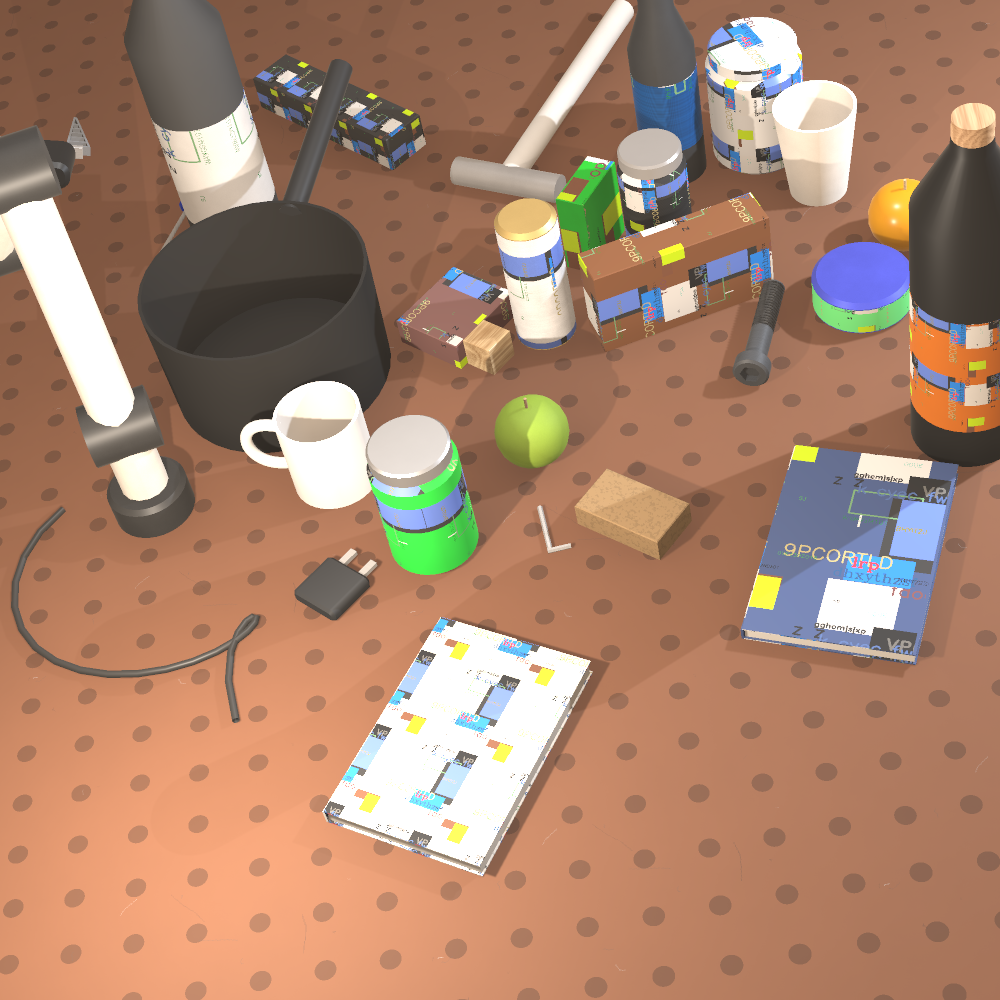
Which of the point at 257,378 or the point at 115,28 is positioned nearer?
the point at 257,378

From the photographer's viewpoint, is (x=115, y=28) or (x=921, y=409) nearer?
(x=921, y=409)

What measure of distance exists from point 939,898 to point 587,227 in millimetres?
696

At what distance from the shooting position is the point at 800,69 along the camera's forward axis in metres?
1.771

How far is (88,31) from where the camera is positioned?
7.135 ft

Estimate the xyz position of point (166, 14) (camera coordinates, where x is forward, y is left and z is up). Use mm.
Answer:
(1686, 286, 416)

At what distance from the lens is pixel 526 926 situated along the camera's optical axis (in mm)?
1346

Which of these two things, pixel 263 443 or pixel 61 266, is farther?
pixel 263 443

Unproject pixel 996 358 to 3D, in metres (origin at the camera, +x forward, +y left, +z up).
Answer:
(1.469, -0.371, 0.106)

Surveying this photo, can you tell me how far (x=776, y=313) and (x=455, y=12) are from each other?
0.611m

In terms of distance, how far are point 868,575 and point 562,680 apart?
24.5 centimetres

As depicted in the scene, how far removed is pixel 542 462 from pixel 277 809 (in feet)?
1.189

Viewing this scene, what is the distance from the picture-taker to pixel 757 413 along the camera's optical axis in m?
1.630

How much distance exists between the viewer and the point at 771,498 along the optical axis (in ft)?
5.139

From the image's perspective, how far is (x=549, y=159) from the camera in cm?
189.6

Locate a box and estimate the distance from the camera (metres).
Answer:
(453, 315), 1.729 metres

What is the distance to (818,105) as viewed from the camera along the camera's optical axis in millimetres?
1775

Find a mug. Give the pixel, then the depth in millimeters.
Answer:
(323, 462), 1594 millimeters

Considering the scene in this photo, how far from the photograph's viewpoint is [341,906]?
4.529ft
